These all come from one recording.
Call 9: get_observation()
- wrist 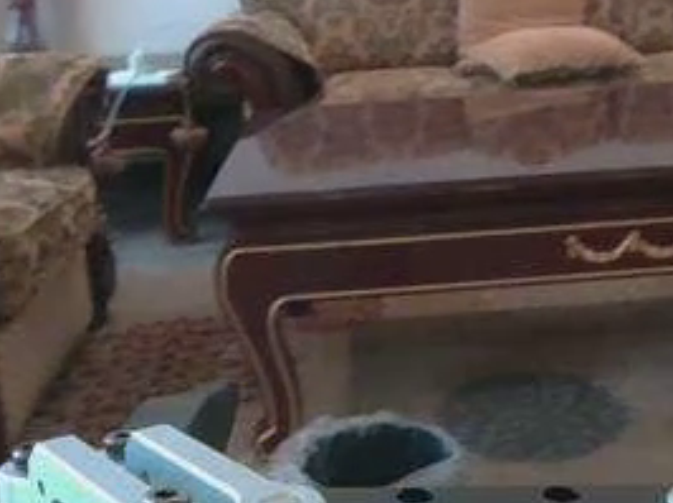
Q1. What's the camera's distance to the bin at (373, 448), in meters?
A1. 1.44 m.

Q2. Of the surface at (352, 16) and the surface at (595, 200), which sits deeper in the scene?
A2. The surface at (352, 16).

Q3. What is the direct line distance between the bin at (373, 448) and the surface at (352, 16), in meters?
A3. 2.28 m.

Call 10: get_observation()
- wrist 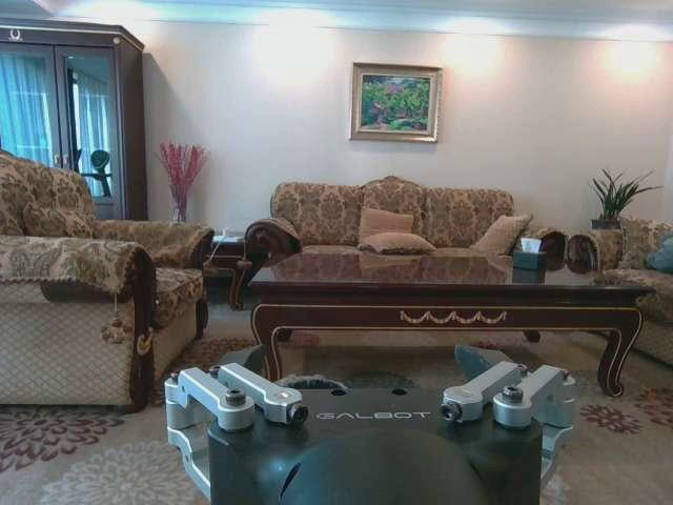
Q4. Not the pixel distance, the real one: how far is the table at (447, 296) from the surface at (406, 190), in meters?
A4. 2.01 m.

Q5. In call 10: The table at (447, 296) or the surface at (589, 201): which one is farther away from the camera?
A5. The surface at (589, 201).

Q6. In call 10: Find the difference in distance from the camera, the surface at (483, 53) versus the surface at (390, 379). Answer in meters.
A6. 1.71 m.

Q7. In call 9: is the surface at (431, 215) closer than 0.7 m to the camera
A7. No.

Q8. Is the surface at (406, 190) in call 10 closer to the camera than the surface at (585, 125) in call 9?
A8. No.

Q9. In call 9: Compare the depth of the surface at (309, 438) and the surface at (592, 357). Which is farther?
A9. The surface at (592, 357).

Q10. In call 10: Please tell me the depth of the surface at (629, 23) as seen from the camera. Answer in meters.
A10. 3.72 m.

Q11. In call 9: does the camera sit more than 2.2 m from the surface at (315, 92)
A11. Yes.

